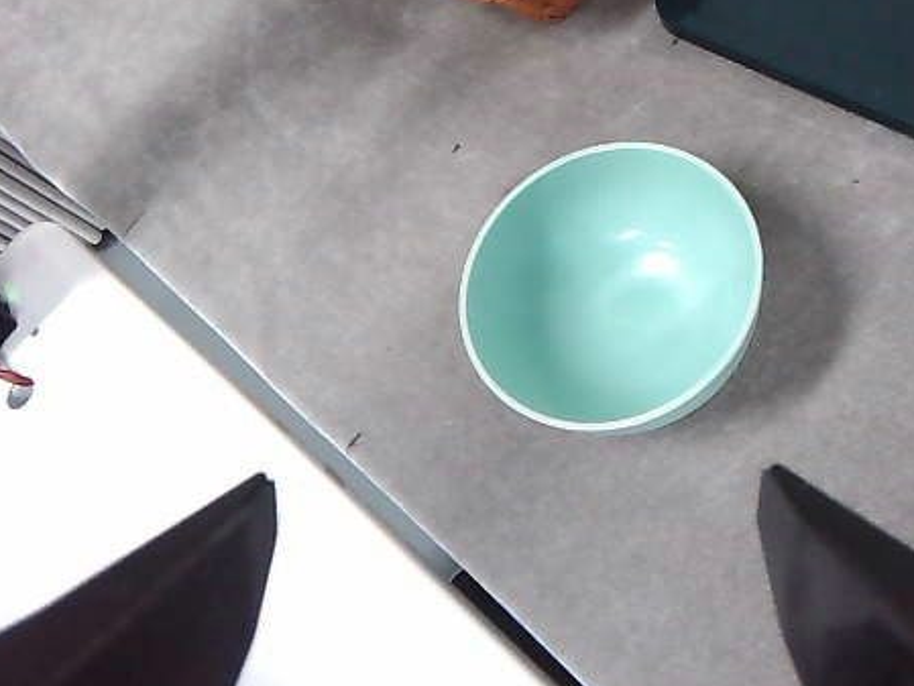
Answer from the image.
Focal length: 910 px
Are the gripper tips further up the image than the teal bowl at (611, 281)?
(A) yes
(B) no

(B) no

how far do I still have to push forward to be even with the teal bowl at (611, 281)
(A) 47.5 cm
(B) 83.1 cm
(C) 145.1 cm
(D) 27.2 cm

(D) 27.2 cm

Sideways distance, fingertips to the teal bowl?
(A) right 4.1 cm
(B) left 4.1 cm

(A) right 4.1 cm

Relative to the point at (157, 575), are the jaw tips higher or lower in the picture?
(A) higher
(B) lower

(A) higher

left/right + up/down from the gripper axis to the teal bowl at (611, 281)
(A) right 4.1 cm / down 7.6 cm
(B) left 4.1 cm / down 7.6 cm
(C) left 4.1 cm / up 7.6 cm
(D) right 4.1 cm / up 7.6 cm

(A) right 4.1 cm / down 7.6 cm

